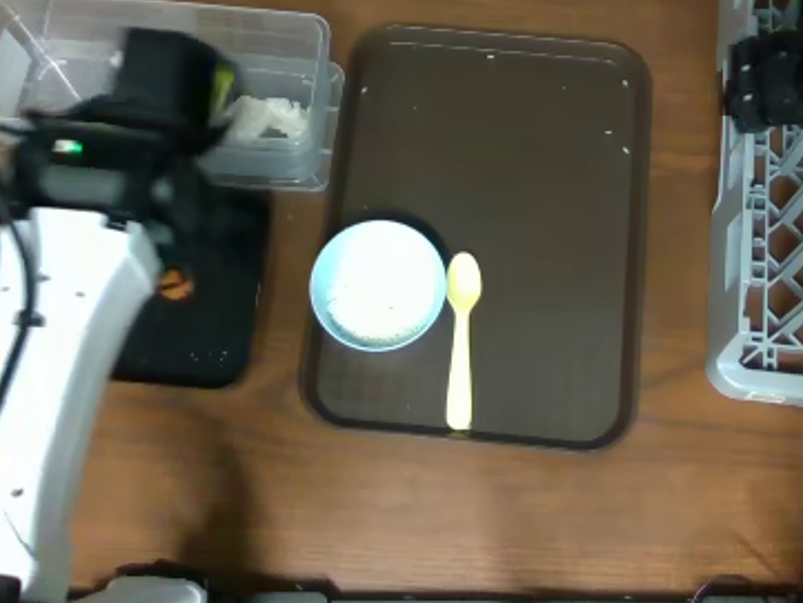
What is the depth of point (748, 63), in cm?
72.3
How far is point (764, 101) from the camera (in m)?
0.709
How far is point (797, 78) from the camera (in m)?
0.706
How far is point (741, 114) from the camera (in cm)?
72.7
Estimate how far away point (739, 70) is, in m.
0.722
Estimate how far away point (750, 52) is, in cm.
72.4
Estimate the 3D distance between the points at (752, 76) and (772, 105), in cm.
3.2
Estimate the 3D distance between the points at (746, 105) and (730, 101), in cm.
6.1
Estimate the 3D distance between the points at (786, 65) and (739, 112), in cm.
4.5
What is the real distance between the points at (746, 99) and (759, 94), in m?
0.011
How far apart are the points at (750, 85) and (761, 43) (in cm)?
3.2
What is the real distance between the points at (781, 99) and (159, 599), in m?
0.527
